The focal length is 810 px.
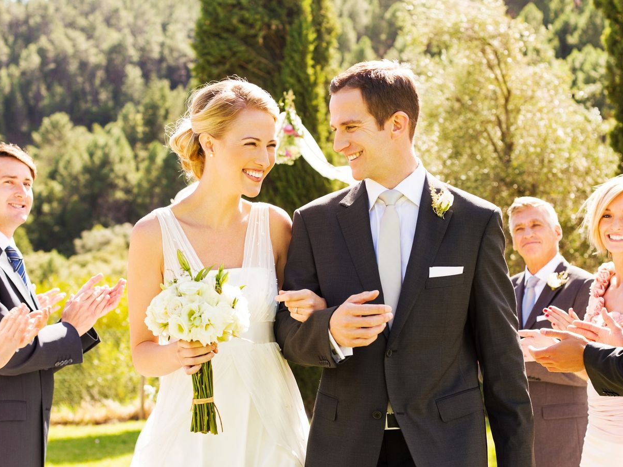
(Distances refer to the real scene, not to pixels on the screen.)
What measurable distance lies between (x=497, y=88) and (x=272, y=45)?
4.73m

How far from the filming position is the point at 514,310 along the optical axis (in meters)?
3.54

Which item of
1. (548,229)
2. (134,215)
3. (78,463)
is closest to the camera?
(548,229)

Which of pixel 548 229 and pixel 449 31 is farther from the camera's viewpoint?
pixel 449 31

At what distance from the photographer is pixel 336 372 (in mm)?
3473

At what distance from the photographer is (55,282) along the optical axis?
1794cm

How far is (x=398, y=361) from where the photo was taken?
3.34 metres

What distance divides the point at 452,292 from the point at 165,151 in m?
52.0

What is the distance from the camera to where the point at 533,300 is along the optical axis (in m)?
6.00

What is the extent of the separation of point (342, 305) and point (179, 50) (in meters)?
78.7

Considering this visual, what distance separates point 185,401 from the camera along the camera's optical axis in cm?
384

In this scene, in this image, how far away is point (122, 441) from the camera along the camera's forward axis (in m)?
11.7

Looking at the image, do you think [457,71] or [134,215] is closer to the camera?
[457,71]

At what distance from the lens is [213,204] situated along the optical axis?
4065 millimetres

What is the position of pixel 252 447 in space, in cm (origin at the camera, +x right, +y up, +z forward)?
(-28, -100, 379)

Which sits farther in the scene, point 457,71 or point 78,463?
point 457,71

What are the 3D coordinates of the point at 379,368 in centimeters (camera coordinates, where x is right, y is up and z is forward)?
(28, -57, 338)

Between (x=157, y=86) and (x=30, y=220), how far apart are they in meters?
14.2

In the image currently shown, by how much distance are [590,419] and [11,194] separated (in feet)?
12.7

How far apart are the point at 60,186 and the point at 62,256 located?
795 cm

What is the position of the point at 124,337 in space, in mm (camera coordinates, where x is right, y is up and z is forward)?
(-3320, -1838, 14280)

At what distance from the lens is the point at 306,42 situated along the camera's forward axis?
1370 cm

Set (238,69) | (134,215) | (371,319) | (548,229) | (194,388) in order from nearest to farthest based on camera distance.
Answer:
(371,319) < (194,388) < (548,229) < (238,69) < (134,215)
